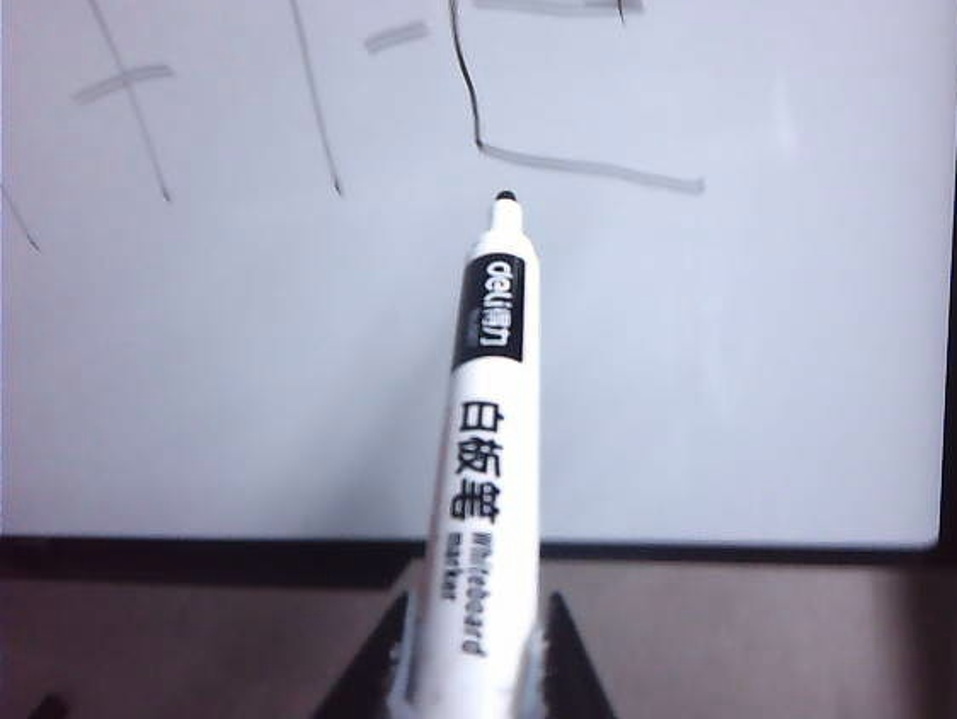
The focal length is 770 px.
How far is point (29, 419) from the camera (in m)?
0.504
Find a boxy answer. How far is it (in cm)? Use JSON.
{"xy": [562, 72], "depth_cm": 32.9}
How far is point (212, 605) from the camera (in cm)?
65.6
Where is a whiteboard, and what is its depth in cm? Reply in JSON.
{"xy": [750, 362], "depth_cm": 38.4}
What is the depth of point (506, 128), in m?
0.347
